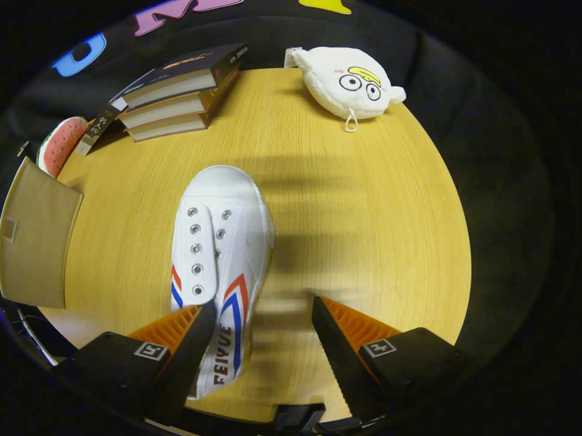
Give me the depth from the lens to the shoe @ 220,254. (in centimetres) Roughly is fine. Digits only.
14
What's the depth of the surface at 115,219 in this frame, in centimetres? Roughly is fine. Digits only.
21
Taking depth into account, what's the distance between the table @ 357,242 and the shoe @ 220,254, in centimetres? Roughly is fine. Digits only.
14
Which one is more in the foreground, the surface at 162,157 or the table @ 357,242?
table @ 357,242
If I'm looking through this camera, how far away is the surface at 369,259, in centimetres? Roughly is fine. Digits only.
19
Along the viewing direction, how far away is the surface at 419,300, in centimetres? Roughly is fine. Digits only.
17
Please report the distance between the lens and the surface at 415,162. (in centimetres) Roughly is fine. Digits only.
25
